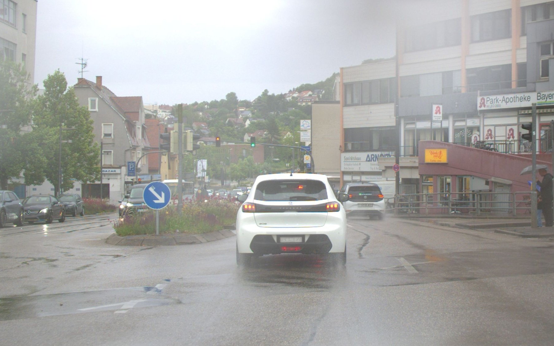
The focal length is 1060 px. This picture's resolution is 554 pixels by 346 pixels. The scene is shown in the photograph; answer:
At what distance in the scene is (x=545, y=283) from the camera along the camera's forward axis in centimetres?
1374

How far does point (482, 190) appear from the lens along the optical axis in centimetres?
4915

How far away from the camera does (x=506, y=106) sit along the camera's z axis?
63.0 meters

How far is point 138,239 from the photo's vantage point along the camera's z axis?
72.9ft

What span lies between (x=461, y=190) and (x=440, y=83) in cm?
2746

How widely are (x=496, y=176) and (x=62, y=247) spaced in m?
30.9

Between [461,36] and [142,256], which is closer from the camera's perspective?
[142,256]

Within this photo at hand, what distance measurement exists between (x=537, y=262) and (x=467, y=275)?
214 centimetres

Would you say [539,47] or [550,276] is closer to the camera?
[550,276]

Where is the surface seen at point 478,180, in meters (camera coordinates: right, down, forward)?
(9.56, 0.33, 50.12)

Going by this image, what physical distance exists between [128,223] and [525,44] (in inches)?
1987

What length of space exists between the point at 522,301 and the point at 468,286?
179 cm

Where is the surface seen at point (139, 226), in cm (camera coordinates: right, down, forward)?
(-299, 115, 2309)

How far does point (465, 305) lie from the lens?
11.7 meters

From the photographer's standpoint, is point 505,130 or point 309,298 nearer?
point 309,298

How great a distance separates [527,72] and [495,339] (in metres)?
62.8

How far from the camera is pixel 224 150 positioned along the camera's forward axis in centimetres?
2251

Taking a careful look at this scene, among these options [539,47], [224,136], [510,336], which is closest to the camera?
[510,336]

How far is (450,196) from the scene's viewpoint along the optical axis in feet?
172

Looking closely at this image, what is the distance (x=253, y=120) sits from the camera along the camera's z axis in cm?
2252

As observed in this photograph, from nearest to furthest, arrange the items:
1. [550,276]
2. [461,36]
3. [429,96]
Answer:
[550,276] < [429,96] < [461,36]

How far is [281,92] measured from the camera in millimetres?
22464

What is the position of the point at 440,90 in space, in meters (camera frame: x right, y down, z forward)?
(11.98, -6.02, 77.51)
